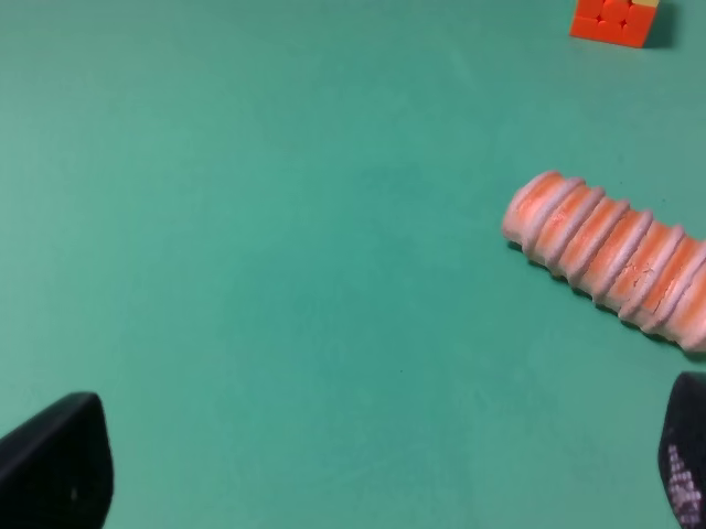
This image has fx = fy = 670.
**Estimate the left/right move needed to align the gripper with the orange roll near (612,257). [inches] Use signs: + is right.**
5.4

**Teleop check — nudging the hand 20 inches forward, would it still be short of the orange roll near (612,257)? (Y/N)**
N.

